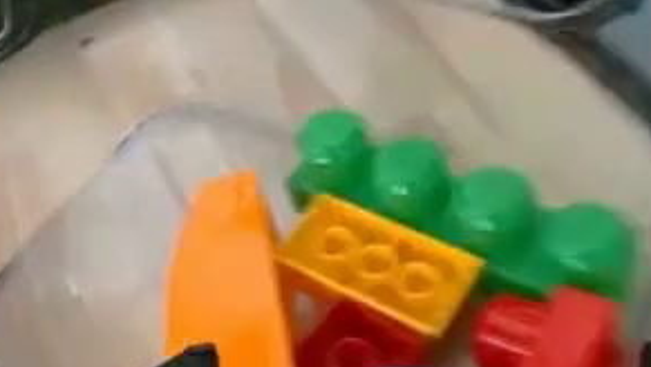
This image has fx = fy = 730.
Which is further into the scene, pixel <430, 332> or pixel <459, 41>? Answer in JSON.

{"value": "pixel <459, 41>"}

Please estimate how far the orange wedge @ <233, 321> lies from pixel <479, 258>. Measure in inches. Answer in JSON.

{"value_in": 3.2}

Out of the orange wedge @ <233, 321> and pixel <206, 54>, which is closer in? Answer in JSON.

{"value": "orange wedge @ <233, 321>"}

